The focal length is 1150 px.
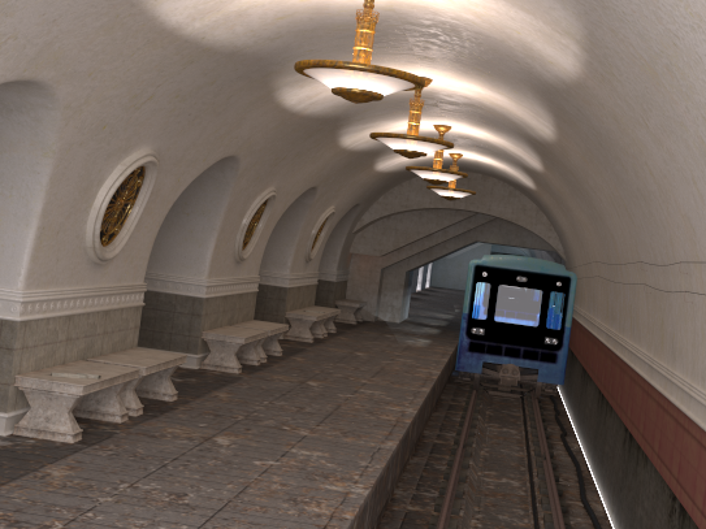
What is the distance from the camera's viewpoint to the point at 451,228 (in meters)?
29.5

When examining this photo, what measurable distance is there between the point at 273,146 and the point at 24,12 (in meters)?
8.09

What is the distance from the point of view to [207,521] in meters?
7.85

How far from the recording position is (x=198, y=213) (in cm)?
1565

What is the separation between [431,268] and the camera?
62699 mm

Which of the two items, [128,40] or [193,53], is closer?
[128,40]

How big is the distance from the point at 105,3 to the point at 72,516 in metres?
3.45

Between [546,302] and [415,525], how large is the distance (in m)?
10.5

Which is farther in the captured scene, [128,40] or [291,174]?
[291,174]

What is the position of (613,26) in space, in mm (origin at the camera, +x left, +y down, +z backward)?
(-1538, -1408, -6744)

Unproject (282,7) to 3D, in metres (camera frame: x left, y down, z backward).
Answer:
(0.58, -2.15, -9.60)

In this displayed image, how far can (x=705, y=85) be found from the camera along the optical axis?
5.88 m

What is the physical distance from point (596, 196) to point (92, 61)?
738 centimetres

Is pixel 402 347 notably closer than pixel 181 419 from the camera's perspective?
No

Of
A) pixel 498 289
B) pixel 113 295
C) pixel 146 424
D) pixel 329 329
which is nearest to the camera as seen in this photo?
pixel 146 424

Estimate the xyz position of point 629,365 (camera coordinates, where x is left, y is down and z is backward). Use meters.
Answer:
(-3.19, 1.17, -13.22)

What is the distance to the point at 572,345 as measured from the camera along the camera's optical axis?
24.2 metres

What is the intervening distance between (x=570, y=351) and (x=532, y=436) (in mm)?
6355

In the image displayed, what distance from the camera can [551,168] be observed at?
1686 centimetres

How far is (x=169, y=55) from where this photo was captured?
9.69m

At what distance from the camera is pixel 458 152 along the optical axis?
22890mm

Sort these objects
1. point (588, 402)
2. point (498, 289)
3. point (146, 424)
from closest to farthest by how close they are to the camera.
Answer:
point (146, 424) < point (588, 402) < point (498, 289)

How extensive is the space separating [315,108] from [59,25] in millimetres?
6995
